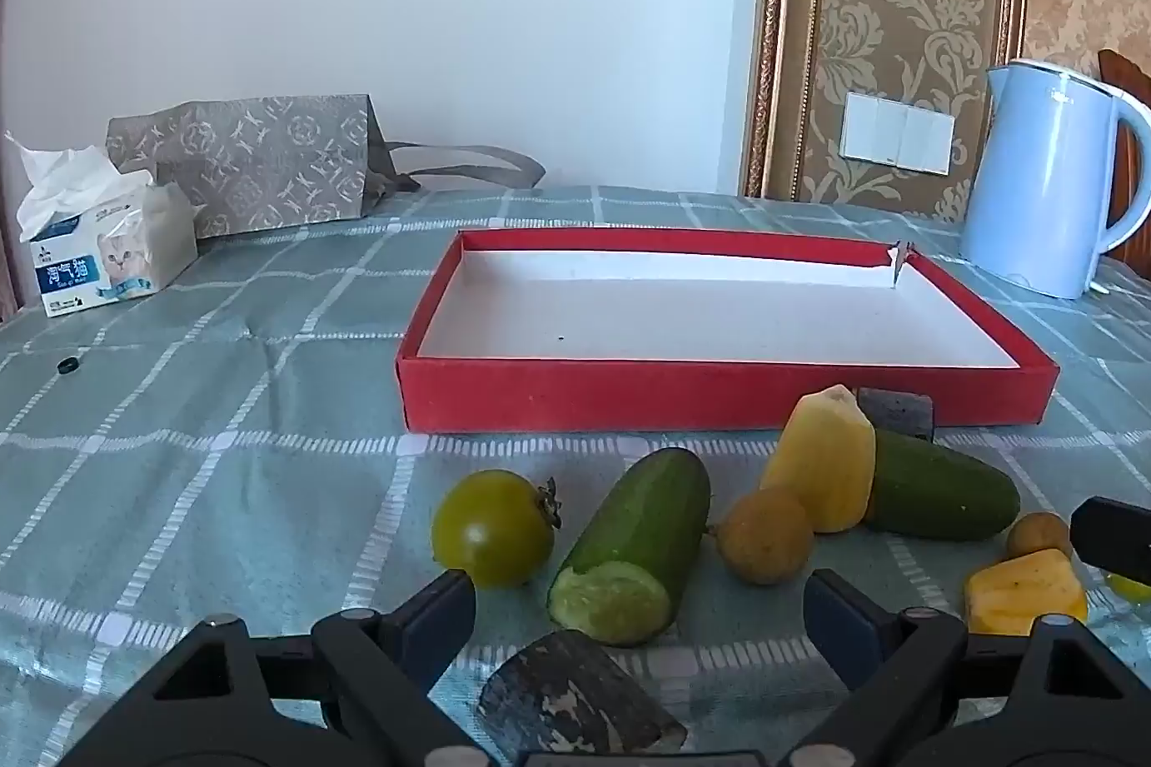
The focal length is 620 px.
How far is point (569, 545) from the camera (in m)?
0.20
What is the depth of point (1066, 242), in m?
0.49
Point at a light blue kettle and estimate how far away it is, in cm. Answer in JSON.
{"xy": [1056, 184], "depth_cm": 47.5}
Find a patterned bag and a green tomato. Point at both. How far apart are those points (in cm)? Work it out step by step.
Patterned bag: at (256, 163), depth: about 44.8 cm
Green tomato: at (494, 530), depth: about 16.8 cm
Gap across the image: about 40.7 cm
Depth gap = 44.8 - 16.8 = 28.0 cm
Straight-line distance = sqrt(gap across the image^2 + depth gap^2) = sqrt(40.7^2 + 28.0^2) = 49.4 cm
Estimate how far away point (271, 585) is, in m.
0.17
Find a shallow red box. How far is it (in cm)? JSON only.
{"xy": [715, 396], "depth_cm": 24.5}
